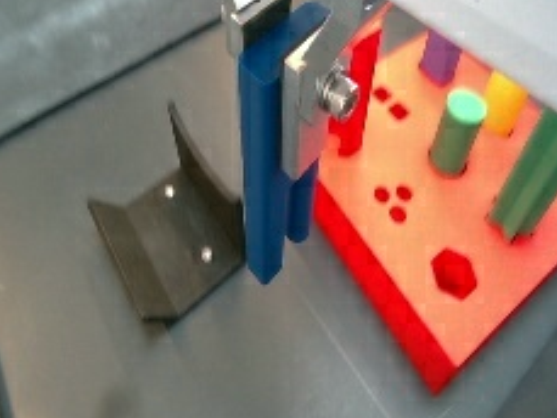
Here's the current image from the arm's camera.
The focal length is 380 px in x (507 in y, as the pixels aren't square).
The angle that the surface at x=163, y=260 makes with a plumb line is 89°.
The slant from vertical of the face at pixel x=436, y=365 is 0°.
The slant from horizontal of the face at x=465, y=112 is 4°.
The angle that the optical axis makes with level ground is 53°.
